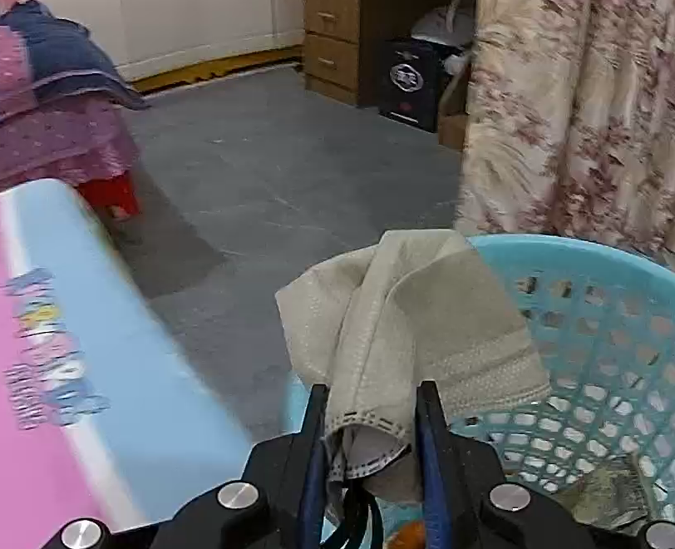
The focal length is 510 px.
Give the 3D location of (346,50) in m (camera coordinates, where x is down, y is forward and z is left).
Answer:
(-0.884, 1.898, -0.025)

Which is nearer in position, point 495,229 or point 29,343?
point 29,343

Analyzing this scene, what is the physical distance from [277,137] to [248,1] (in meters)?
1.107

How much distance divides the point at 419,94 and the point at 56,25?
48.74 inches

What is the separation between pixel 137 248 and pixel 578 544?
128.1 cm

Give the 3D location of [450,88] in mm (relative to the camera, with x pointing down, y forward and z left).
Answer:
(-628, 1626, -376)

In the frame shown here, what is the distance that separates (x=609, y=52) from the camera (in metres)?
0.632

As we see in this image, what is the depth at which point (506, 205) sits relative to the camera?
2.362 feet

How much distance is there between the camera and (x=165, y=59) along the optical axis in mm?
2255

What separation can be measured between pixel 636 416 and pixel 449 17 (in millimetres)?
1619

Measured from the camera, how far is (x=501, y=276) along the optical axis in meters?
0.302

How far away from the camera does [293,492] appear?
0.265 ft

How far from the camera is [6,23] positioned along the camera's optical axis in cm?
148.0

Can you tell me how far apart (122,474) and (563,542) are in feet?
0.603

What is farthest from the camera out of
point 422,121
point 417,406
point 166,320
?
point 422,121

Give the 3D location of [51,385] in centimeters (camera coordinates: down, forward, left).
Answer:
(5.5, 22.4, 14.3)

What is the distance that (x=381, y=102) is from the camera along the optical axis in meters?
1.911

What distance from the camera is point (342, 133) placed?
1772mm

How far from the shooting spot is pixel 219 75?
244.2 centimetres

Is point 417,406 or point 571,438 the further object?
point 571,438

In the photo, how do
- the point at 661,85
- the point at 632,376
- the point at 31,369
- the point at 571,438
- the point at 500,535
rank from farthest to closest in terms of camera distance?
the point at 661,85 > the point at 571,438 > the point at 632,376 > the point at 31,369 > the point at 500,535

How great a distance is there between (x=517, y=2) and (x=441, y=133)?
1.138 m

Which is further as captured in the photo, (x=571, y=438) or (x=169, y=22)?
(x=169, y=22)
